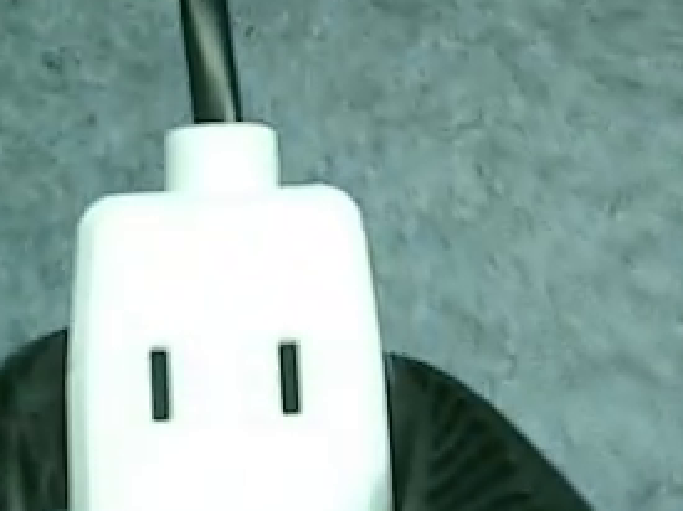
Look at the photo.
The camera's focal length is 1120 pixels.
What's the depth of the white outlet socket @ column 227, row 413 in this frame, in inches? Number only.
4.3

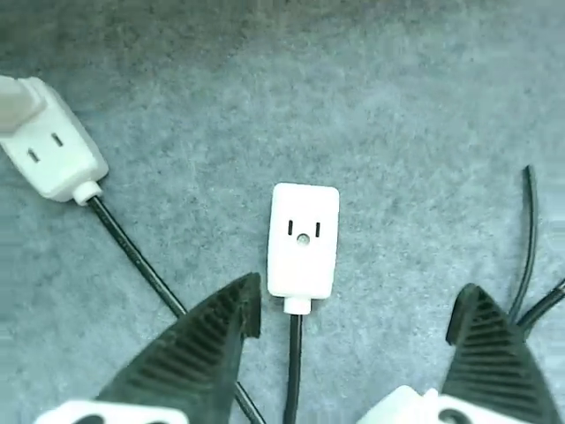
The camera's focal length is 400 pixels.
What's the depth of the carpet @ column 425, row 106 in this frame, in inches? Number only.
8.3

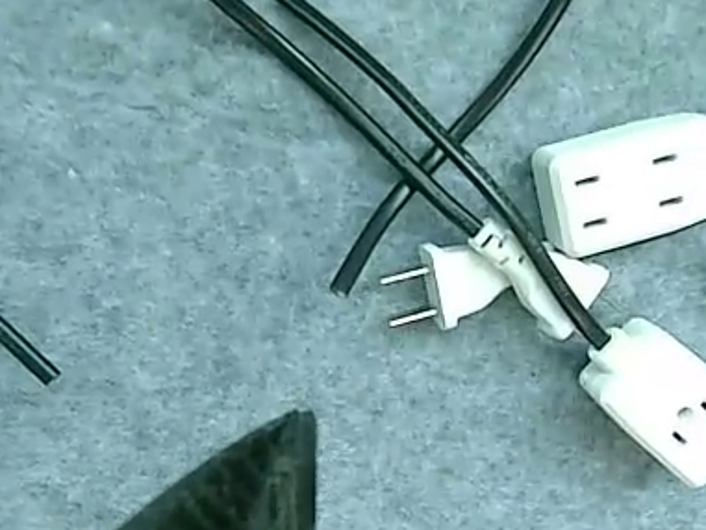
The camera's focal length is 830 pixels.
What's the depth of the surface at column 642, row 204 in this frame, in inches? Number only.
8.8

